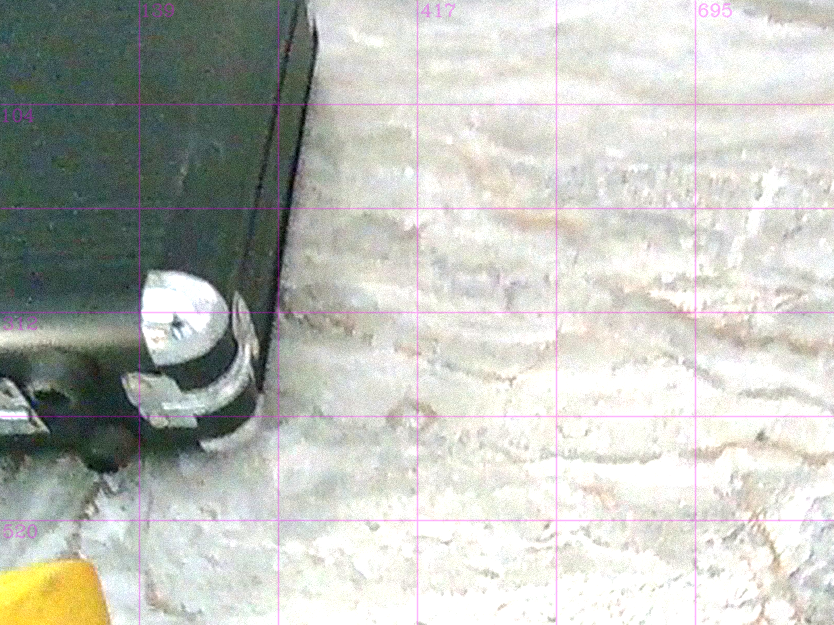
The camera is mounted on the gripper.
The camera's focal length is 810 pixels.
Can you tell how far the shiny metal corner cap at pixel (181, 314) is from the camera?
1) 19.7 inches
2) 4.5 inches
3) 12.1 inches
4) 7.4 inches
4)

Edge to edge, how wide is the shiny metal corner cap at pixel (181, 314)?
0.8 inches

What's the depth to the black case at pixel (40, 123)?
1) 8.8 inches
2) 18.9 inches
1)

